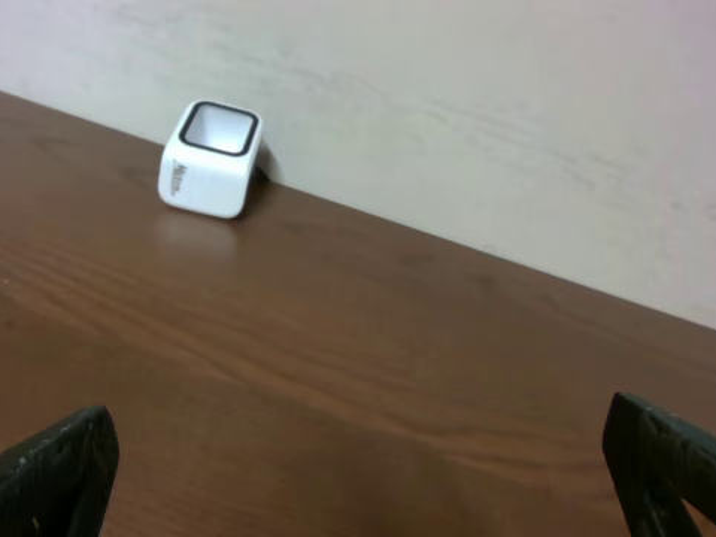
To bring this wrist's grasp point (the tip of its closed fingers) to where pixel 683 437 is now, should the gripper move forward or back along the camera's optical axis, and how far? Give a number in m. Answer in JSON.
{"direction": "back", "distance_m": 0.019}

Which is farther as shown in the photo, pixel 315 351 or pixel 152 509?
pixel 315 351

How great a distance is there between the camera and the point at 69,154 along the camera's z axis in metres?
0.538

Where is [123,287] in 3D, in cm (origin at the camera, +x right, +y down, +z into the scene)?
(-18.3, 1.4, 37.3)

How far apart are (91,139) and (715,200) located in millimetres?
738

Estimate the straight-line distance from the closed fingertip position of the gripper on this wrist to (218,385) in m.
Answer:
0.243

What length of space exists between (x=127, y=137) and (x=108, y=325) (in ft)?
1.229

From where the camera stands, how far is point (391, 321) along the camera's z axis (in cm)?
43.5

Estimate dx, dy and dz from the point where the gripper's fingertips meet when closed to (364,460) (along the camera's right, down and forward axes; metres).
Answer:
(0.005, 0.083, 0.203)

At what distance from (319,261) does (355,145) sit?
0.182 meters

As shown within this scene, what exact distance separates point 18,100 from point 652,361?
0.826m

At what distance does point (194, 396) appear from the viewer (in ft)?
0.996

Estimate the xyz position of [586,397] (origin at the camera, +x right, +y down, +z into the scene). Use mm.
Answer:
(197, 111, 418)

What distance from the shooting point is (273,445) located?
0.289m

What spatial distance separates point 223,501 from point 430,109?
46.0 cm

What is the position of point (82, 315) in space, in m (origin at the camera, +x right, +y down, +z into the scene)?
(-0.193, 0.033, 0.335)

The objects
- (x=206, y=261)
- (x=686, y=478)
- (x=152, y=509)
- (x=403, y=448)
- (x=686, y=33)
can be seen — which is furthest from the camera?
(x=686, y=33)

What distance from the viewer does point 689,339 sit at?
574mm

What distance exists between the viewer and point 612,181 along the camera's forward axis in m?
0.560

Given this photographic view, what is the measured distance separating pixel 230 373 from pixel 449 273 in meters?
0.295

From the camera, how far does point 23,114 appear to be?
23.34 inches

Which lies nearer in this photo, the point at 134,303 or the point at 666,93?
the point at 134,303

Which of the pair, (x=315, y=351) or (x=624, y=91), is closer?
(x=315, y=351)

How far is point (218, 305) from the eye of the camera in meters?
0.385

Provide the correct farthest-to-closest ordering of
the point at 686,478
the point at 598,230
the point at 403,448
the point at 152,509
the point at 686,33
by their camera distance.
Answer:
the point at 598,230, the point at 686,33, the point at 403,448, the point at 152,509, the point at 686,478

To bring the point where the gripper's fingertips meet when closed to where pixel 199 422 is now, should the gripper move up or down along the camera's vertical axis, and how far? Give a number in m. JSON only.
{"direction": "down", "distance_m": 0.058}

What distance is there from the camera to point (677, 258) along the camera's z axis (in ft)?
1.927
